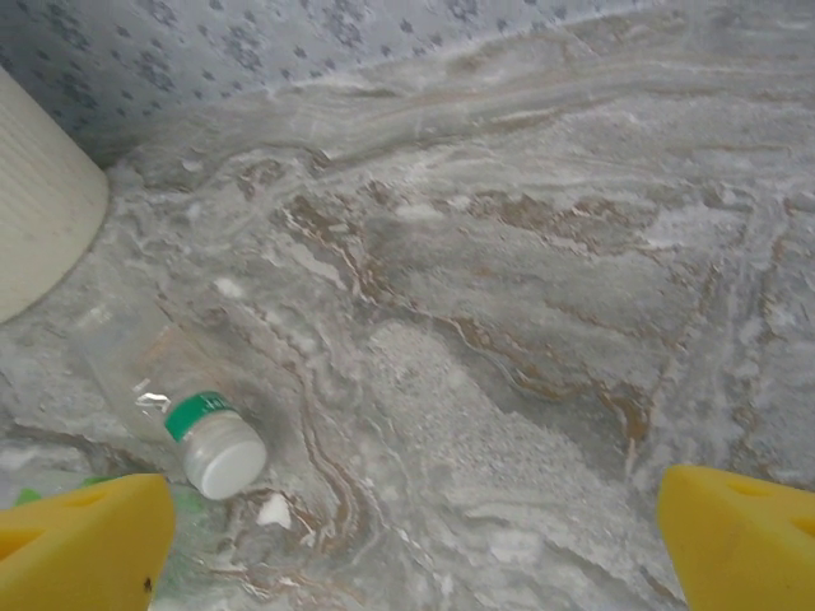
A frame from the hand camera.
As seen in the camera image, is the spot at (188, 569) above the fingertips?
No
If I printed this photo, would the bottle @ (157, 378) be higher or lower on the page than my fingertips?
Higher
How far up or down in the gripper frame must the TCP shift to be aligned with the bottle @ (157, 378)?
Down by 5 inches
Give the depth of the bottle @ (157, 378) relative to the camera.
14 inches
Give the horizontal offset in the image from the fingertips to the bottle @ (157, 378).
Left by 7 inches
